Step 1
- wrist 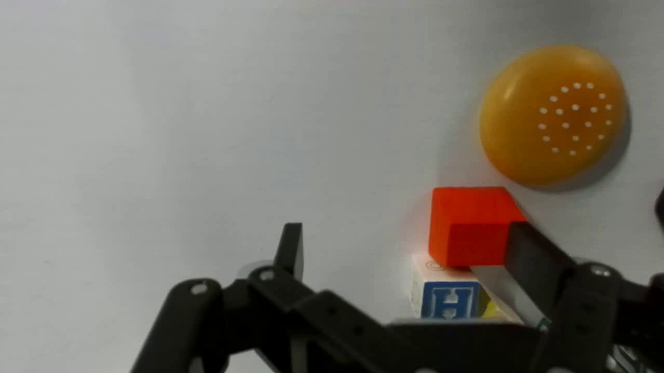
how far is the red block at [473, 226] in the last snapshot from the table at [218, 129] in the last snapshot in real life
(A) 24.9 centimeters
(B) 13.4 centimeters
(B)
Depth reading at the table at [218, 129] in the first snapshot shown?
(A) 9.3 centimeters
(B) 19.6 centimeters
(B)
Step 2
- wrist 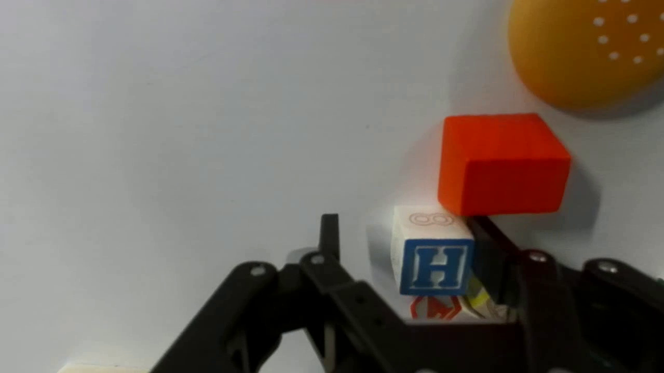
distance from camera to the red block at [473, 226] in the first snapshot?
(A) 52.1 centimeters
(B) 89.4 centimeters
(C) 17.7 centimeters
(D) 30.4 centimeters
(C)
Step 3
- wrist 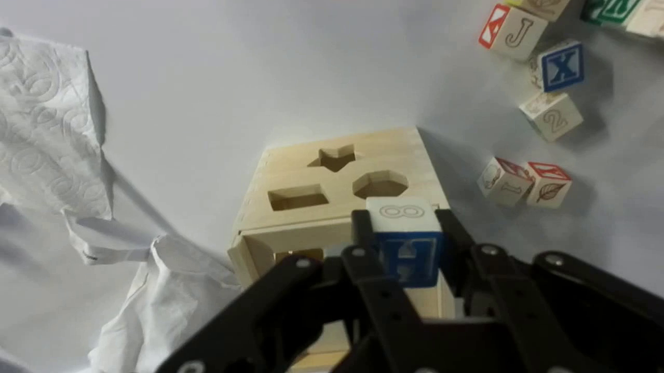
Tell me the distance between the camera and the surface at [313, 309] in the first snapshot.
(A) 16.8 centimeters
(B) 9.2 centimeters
(B)
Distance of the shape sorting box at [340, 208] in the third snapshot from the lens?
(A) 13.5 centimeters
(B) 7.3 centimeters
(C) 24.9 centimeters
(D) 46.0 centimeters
(C)
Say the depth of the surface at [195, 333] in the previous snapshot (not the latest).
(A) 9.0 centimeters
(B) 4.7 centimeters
(A)
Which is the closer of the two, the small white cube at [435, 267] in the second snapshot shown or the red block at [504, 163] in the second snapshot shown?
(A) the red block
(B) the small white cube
(A)
